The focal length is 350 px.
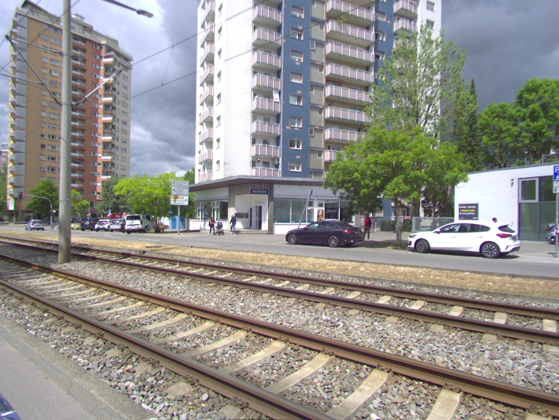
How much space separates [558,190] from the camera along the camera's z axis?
1525cm

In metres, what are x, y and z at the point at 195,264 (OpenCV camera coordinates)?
(-2.76, 1.74, 11.31)

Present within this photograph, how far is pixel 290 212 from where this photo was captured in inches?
1250

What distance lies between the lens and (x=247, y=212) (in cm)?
3354

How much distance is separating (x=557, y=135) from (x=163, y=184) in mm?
47899

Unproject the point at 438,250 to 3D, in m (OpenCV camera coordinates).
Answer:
(7.08, 1.73, 16.09)

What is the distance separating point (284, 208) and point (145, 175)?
609 inches

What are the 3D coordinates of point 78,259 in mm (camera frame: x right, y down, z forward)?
(-7929, 1892, 13266)

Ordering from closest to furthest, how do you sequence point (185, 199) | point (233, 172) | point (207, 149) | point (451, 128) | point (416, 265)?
point (416, 265) < point (185, 199) < point (451, 128) < point (233, 172) < point (207, 149)

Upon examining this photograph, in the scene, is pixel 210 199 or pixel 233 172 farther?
pixel 233 172

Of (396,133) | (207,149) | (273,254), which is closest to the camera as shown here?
(273,254)

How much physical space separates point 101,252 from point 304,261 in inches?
384

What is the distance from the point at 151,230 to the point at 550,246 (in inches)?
1247

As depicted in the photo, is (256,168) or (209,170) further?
(209,170)

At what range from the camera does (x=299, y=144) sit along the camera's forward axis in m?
47.0

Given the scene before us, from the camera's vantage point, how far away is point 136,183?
114 ft

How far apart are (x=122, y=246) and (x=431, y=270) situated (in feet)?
48.7

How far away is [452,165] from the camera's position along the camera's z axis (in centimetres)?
1869

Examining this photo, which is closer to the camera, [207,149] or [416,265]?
[416,265]

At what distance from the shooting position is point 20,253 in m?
15.7

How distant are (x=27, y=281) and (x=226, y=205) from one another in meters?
32.9

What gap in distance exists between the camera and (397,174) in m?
19.9

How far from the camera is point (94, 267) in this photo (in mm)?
11038
